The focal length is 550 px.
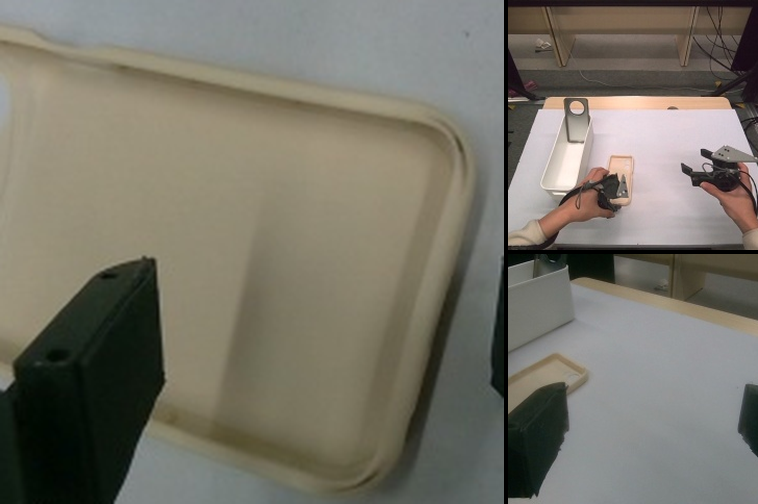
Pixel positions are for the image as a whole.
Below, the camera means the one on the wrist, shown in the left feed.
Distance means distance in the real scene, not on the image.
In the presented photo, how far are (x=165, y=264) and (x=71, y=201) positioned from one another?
0.105 ft

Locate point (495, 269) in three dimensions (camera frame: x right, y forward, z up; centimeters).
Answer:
(5.1, 11.2, -0.4)

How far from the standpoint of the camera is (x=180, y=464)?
5.27 inches

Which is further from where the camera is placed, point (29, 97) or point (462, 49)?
point (29, 97)

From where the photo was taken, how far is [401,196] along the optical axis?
0.388ft

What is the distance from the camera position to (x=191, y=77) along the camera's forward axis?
5.30 inches

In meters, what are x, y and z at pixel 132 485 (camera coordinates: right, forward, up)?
(-0.029, 0.138, -0.058)

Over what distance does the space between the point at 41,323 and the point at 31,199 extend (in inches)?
1.30

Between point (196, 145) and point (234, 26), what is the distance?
0.03 metres

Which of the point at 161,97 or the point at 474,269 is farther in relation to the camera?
the point at 161,97

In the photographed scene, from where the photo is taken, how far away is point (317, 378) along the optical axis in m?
0.12

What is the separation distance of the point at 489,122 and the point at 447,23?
0.078 feet

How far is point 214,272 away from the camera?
0.13 m

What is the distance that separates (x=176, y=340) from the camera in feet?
0.44

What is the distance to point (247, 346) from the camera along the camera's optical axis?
0.421ft

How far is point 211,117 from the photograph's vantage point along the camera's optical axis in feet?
0.44

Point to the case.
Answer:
(130, 244)
